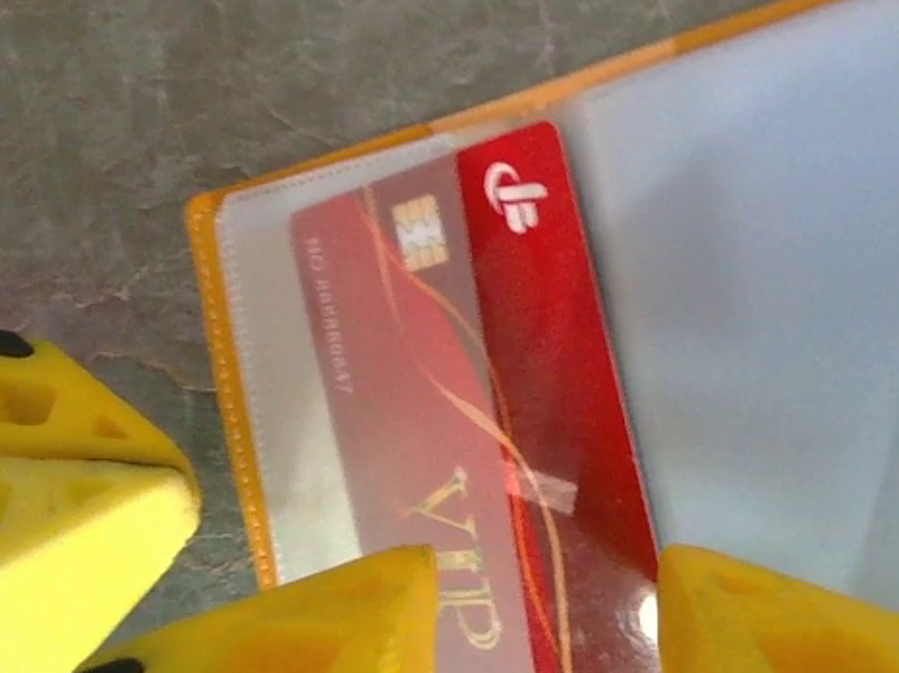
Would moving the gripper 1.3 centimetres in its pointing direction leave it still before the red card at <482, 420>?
Yes.

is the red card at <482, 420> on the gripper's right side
No.

